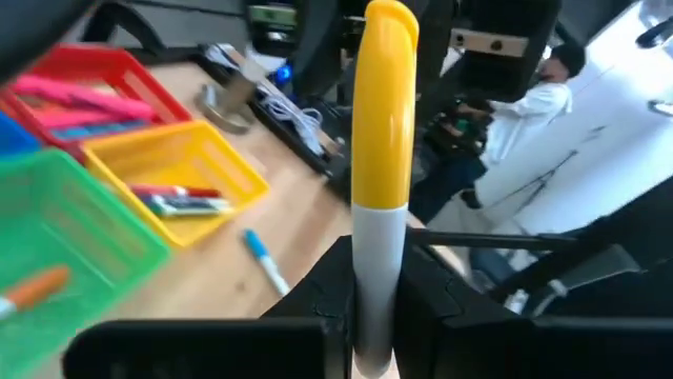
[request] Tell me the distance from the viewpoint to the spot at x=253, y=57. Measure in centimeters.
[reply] around 49.1 cm
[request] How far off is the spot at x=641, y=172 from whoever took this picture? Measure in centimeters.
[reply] around 323.1 cm
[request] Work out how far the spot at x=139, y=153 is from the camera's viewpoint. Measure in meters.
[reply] around 0.326 m
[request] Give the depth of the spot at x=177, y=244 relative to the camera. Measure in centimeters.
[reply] around 26.2 cm
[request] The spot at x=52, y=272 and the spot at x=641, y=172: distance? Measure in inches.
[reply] around 170.3 in
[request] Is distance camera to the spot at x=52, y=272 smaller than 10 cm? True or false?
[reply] false
